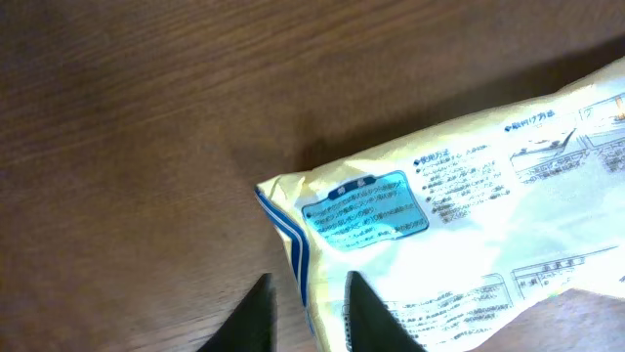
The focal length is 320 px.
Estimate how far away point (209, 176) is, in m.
0.20
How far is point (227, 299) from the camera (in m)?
0.22
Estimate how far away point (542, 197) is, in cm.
15.1
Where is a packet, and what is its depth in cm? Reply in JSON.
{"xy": [470, 213], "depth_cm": 15.5}
